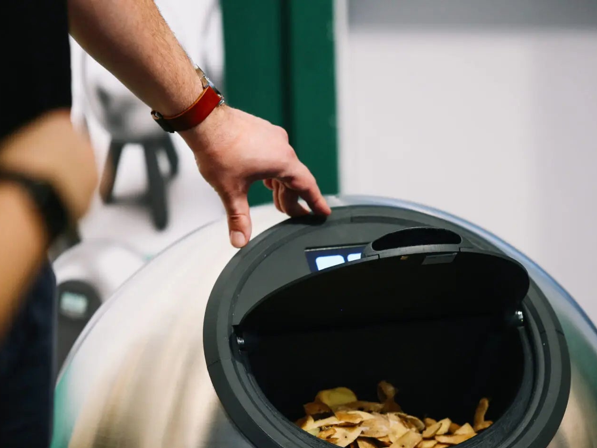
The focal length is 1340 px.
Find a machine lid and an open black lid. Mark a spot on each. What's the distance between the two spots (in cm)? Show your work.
Machine lid: at (378, 337), depth: about 131.0 cm
Open black lid: at (395, 284), depth: about 125.9 cm
Gap in the image plane: about 5.3 cm
Depth gap = 131.0 - 125.9 = 5.1 cm
Total distance = sqrt(gap in the image plane^2 + depth gap^2) = sqrt(5.3^2 + 5.1^2) = 7.4 cm
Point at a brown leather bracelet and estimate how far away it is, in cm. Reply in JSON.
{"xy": [193, 110], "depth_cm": 128.4}
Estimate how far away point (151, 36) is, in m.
1.234
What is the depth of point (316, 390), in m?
1.307
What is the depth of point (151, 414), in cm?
117.5
